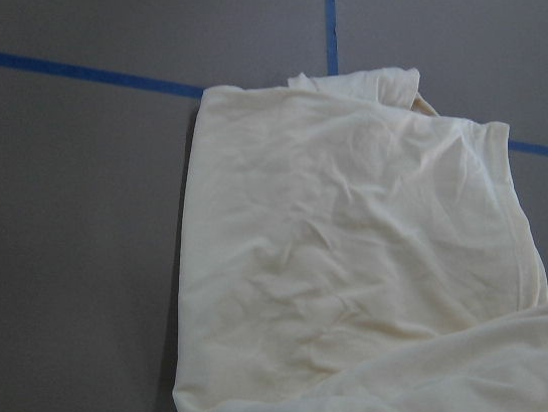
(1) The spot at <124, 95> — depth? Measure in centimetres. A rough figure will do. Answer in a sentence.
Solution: Looking through the camera, the spot at <124, 95> is about 35 cm away.
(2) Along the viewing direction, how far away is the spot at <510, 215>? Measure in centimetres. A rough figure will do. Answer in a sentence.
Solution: Measured from the camera, the spot at <510, 215> is 41 cm away.
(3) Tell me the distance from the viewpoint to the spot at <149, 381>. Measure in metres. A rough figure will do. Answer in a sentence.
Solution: The spot at <149, 381> sits 0.30 m from the camera.
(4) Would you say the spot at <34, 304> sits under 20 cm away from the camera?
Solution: No
